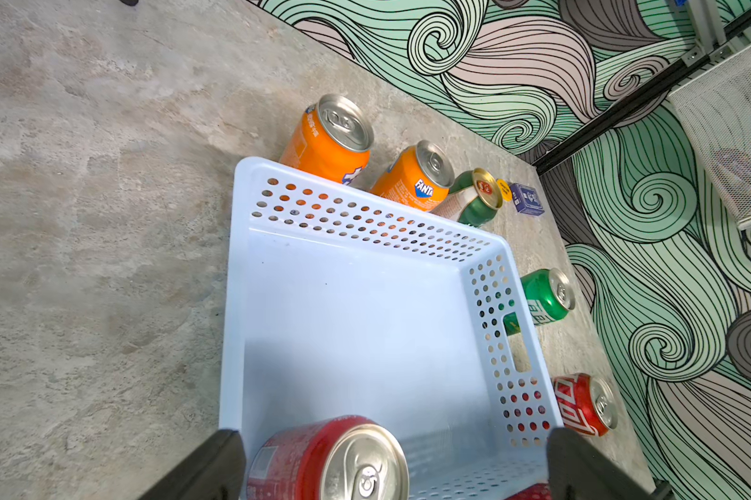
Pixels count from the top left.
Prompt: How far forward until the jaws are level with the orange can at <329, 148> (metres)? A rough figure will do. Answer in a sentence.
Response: The axial distance from the jaws to the orange can at <329, 148> is 0.21 metres.

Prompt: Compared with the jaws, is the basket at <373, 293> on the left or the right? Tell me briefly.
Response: The basket at <373, 293> lies to the gripper's left.

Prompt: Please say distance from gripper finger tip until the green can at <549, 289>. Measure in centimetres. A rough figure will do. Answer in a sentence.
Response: The straight-line distance between the gripper tips and the green can at <549, 289> is 35 centimetres.

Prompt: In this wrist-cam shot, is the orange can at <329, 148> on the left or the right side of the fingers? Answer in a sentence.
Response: With respect to the fingers, the orange can at <329, 148> is located on the left.

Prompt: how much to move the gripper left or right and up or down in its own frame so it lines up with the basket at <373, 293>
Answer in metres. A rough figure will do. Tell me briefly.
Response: Move 0.02 metres left and 0.10 metres down.

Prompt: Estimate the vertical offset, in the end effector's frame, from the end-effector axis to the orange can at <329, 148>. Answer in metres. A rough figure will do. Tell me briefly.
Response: Shift 0.05 metres up.

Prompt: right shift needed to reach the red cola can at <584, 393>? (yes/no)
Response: Yes.

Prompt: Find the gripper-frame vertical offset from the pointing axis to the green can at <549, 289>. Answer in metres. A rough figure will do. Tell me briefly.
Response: Go 0.11 metres down.

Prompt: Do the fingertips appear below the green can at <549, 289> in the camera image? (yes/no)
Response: Yes.

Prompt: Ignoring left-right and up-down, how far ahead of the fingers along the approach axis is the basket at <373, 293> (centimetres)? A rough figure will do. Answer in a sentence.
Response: The remaining forward travel before the fingers are even with the basket at <373, 293> is 24 centimetres.

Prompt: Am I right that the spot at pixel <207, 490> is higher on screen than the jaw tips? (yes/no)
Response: No.

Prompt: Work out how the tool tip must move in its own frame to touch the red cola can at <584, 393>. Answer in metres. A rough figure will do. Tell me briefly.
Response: Shift 0.21 metres right, 0.19 metres down and 0.19 metres forward.

